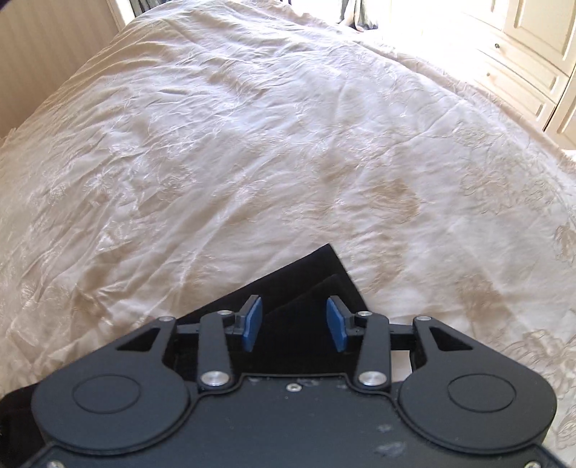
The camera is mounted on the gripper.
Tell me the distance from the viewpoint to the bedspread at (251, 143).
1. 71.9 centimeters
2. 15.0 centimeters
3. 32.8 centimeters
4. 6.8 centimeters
3
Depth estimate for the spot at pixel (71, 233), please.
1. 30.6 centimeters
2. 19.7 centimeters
1
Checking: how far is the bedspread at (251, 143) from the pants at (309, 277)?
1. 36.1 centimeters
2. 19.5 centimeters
2
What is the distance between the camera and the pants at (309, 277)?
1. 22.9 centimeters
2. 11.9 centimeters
1
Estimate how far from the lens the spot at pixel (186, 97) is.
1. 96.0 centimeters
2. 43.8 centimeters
2
